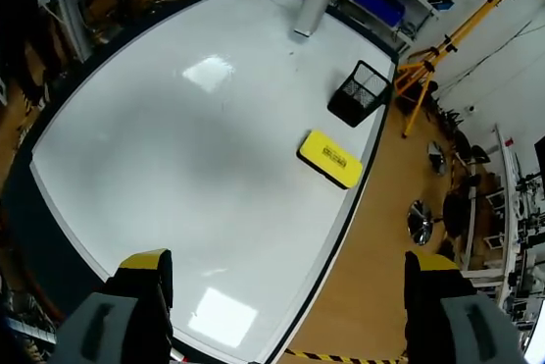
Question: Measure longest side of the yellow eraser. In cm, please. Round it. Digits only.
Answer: 11

